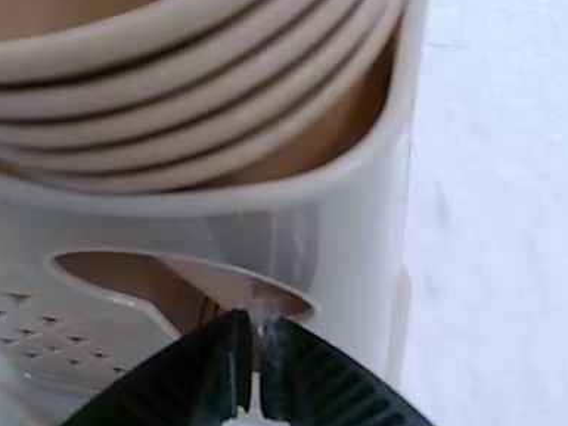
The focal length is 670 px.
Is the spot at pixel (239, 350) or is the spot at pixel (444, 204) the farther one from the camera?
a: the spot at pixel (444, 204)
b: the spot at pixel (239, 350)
a
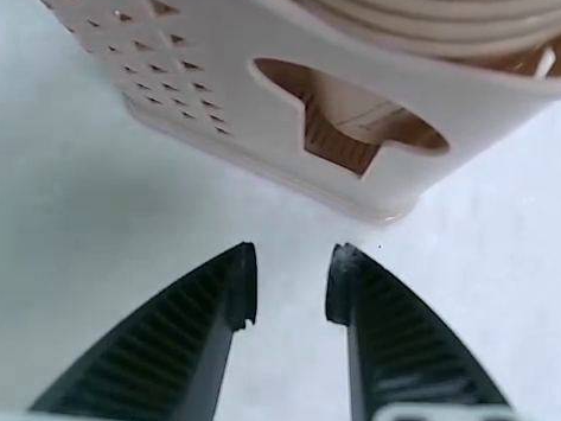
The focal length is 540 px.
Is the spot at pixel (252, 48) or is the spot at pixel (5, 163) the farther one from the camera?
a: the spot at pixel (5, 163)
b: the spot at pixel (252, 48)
a
